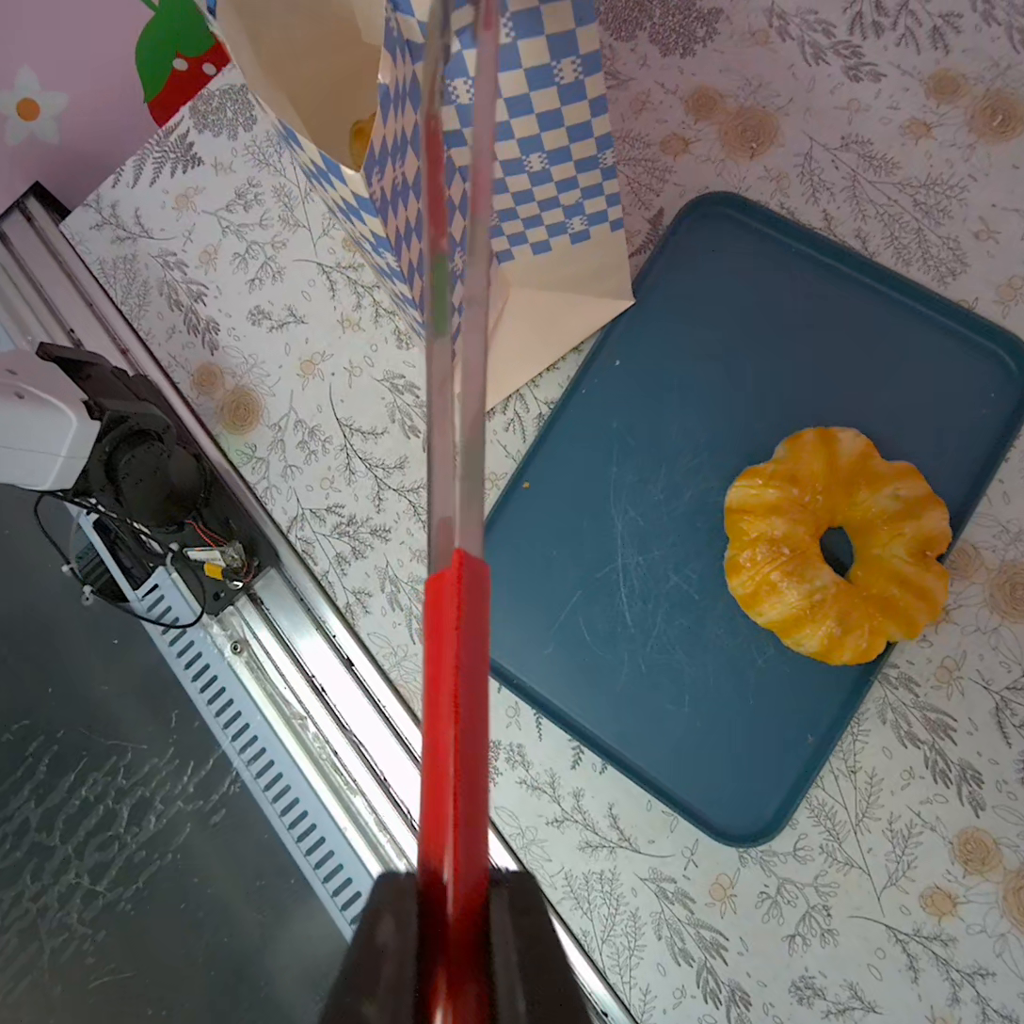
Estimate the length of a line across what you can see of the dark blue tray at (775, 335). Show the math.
Real span ≈ 39.0 cm
Opposite edges: (592, 748), (877, 264)
Apparent span = √((877 - 592)² + (748 - 264)²) = 562 px
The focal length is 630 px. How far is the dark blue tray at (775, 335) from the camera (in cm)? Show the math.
Depth = focal length × real span / apparent span = 630 × 39.0 / 562 = 43.7 cm
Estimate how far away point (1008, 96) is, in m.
0.474
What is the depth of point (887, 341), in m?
0.458
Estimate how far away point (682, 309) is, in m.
0.485
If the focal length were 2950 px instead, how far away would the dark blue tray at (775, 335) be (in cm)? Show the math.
Depth = focal length × real span / apparent span = 2950 × 39.0 / 562 = 204.7 cm
